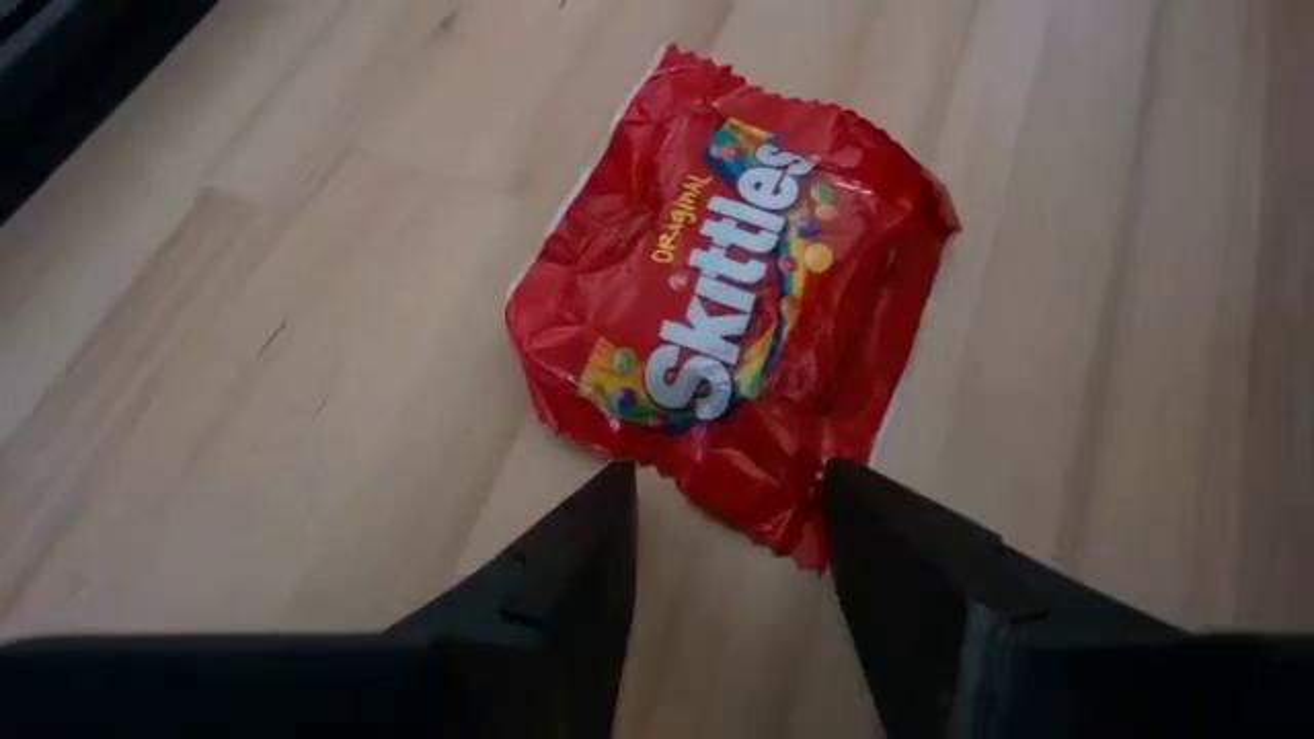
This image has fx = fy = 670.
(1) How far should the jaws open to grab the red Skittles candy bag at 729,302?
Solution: 6.9 cm
